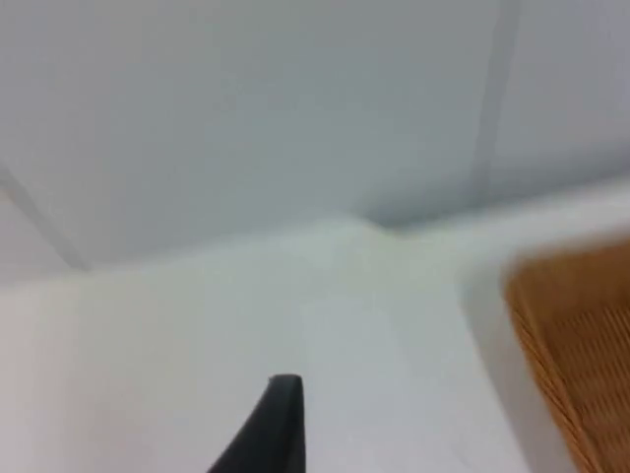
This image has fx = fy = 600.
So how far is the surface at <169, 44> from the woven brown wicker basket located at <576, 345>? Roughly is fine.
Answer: roughly 40 centimeters
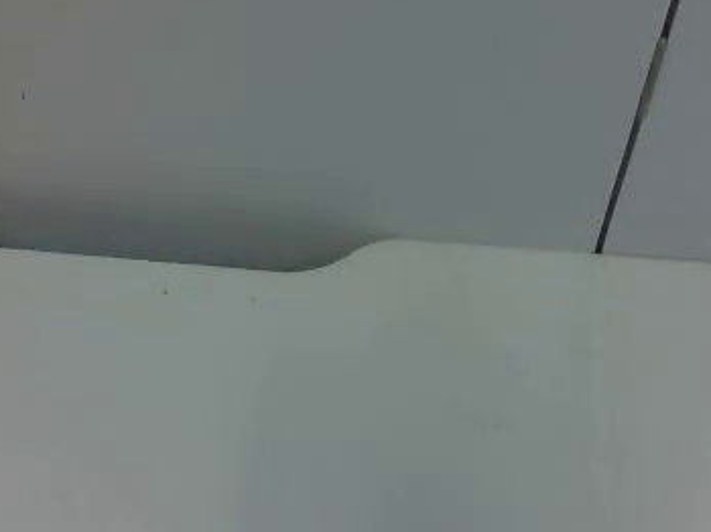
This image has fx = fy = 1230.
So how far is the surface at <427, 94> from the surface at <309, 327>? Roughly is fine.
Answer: roughly 13 centimeters
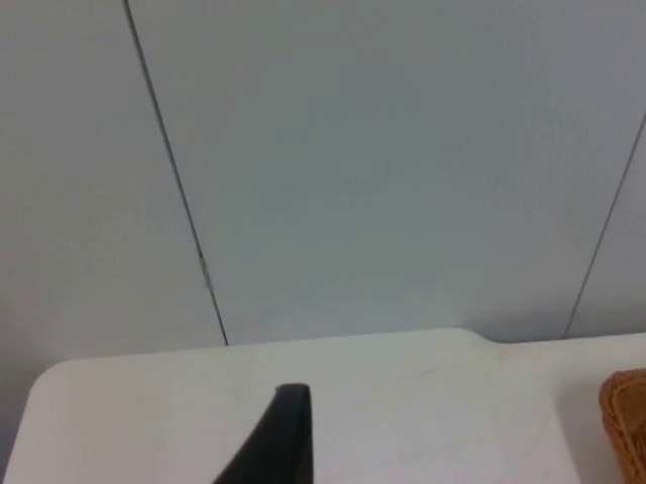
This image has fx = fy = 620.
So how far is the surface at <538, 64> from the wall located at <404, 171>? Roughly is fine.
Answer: roughly 14 centimeters
